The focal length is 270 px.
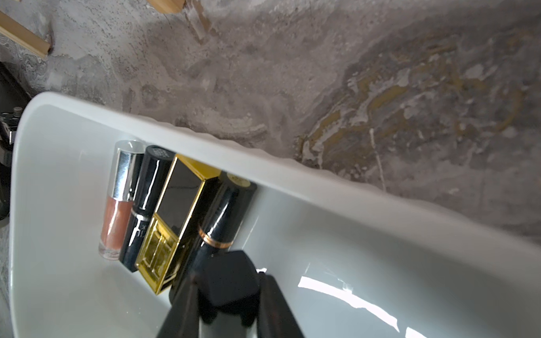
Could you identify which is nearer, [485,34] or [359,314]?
[485,34]

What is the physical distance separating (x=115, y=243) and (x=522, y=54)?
212 millimetres

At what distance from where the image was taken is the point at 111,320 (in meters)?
0.189

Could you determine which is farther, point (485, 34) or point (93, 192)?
point (93, 192)

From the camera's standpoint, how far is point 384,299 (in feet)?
0.387

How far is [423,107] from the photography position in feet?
0.344

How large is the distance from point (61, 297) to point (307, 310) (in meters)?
0.164

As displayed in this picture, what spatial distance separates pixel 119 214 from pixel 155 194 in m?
0.038

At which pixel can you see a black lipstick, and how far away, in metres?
[223, 321], 0.080 metres

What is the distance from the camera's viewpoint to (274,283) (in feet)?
0.298

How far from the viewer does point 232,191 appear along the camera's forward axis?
12.2cm

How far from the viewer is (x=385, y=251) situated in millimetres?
115

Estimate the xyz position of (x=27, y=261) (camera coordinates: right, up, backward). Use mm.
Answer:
(-152, -54, -151)

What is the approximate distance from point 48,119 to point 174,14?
9.3 cm

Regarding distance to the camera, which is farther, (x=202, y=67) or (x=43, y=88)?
(x=43, y=88)

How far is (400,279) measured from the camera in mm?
114

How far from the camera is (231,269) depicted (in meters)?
0.086

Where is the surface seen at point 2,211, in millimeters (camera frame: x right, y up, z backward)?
(-299, -46, -260)
